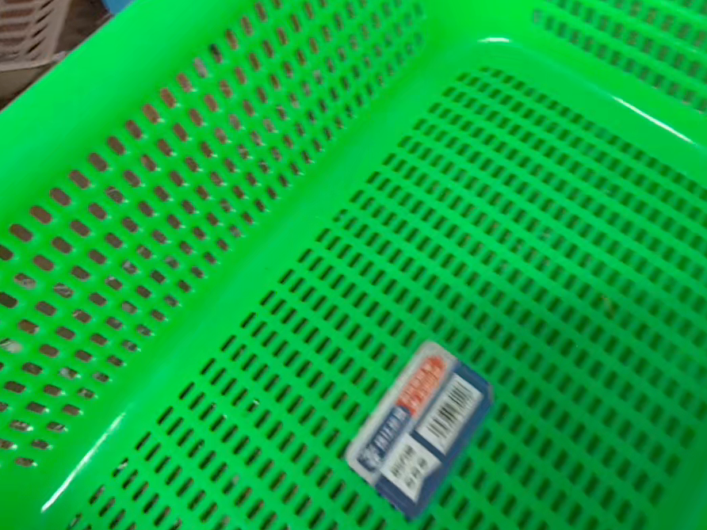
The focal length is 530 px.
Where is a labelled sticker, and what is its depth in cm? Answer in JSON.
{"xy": [406, 449], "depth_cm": 20.1}
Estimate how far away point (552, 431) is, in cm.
20.2
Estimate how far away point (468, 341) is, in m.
0.219
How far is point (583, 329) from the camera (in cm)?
21.7
